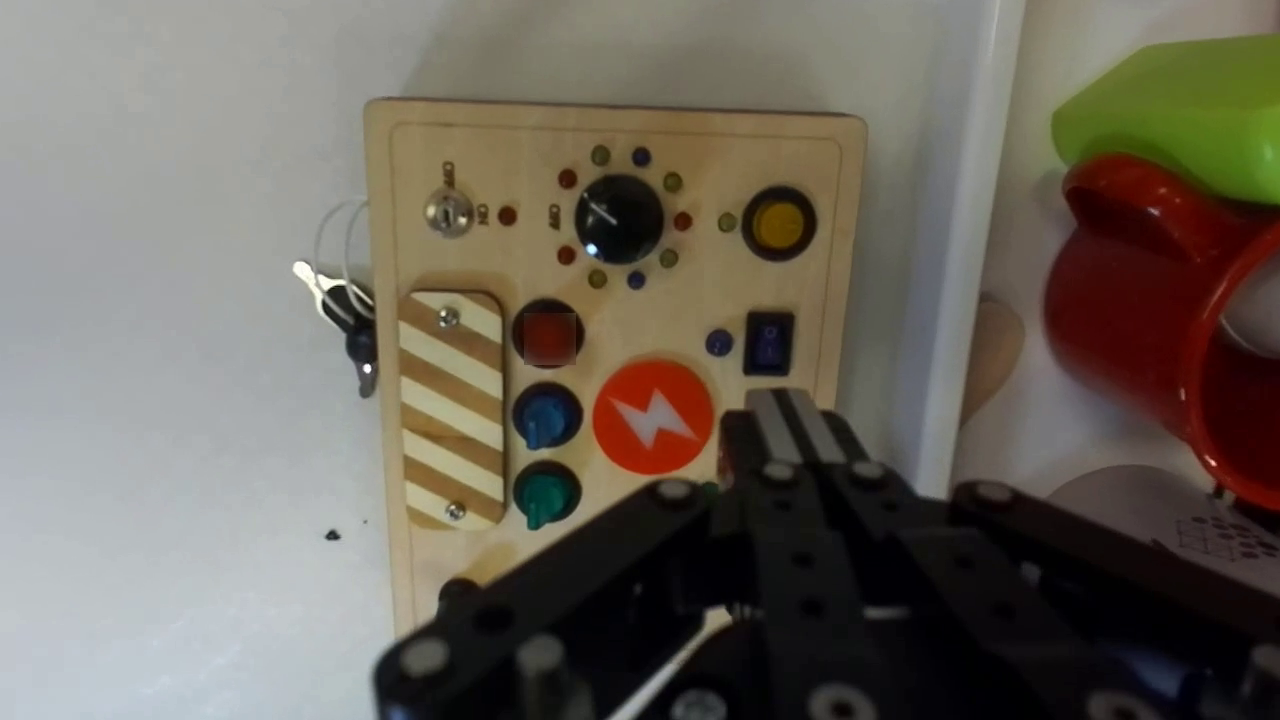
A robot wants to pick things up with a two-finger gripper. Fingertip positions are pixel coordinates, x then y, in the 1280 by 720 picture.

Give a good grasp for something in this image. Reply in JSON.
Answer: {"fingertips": [[537, 542], [549, 459]]}

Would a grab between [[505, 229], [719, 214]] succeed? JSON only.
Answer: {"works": false, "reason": "slips"}

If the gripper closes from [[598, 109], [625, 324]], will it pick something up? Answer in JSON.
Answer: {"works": true}

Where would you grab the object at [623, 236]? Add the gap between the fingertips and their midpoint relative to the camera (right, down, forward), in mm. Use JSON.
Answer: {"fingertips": [[614, 302], [623, 131]], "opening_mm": 51, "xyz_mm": [-7, -43, 222]}

